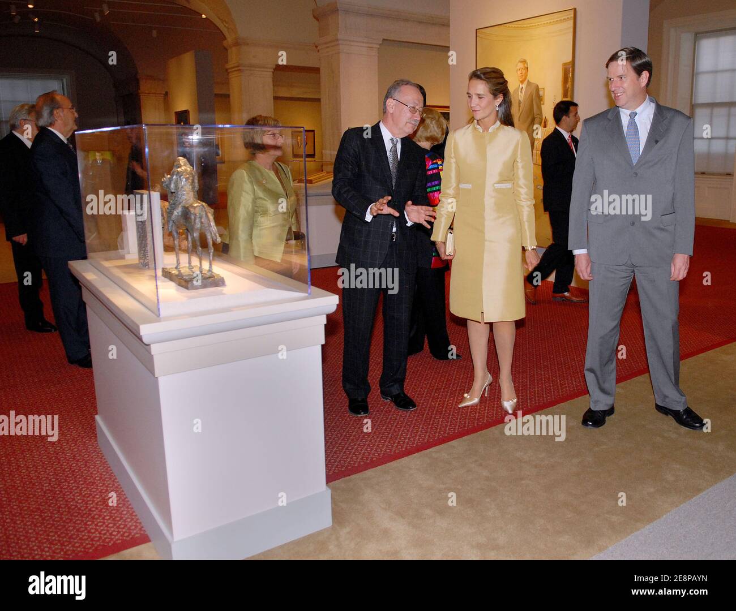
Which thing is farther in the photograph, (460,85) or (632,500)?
(460,85)

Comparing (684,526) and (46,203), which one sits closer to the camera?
(684,526)

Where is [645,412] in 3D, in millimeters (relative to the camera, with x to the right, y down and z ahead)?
(1566, 606, 3740)

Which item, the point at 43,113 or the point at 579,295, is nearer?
the point at 43,113

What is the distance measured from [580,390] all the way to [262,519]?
2.40 metres

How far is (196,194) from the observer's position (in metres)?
2.38

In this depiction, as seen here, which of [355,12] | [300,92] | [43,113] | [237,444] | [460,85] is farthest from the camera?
[300,92]

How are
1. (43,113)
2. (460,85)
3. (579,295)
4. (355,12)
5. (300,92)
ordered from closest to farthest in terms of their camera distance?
(43,113) → (579,295) → (460,85) → (355,12) → (300,92)

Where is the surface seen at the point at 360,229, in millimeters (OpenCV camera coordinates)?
(-41, -405, 3521)

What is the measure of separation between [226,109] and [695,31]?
39.1ft

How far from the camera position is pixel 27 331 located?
224 inches

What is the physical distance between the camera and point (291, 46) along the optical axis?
530 inches

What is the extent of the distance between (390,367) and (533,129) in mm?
4262

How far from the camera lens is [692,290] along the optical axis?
677 cm

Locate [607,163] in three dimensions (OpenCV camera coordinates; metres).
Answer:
(1.20, -0.71, 3.31)

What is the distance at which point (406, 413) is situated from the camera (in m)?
3.78

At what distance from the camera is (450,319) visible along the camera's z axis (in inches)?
234

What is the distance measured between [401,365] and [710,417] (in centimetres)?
173

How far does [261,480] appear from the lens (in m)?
2.46

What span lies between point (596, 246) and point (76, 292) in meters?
3.45

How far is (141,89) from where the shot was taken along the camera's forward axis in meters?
17.0

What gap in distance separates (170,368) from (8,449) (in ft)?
5.96

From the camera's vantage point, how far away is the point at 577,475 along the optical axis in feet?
9.96
